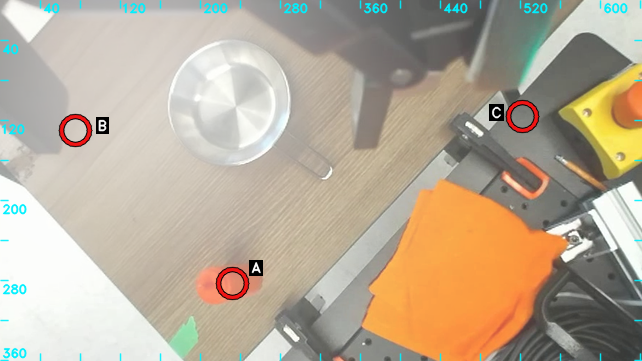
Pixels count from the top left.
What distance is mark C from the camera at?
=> 53.9 centimetres or so.
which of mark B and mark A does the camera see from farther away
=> It's mark B.
